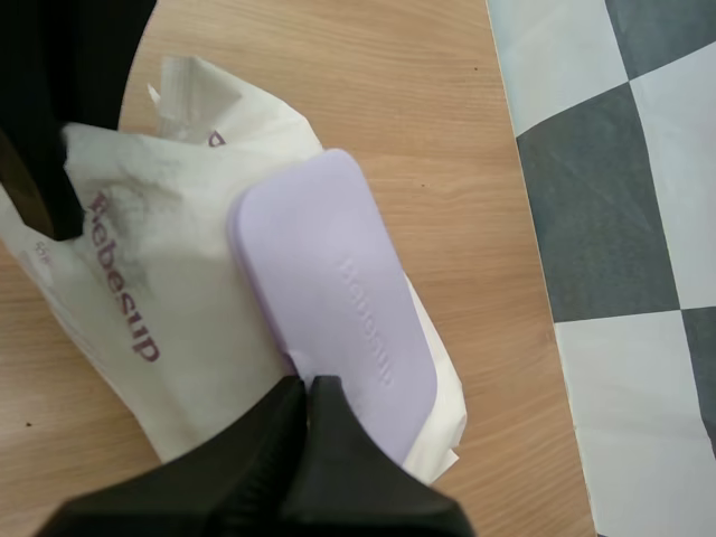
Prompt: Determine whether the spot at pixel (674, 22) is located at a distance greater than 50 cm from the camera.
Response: No.

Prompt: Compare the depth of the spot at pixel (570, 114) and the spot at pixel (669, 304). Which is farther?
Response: The spot at pixel (570, 114).

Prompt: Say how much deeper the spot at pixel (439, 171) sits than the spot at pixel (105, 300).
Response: Around 18.1 cm.

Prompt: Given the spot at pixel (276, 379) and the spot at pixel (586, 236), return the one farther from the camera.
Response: The spot at pixel (586, 236).

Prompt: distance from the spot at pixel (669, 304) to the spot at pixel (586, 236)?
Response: Around 7.0 cm.

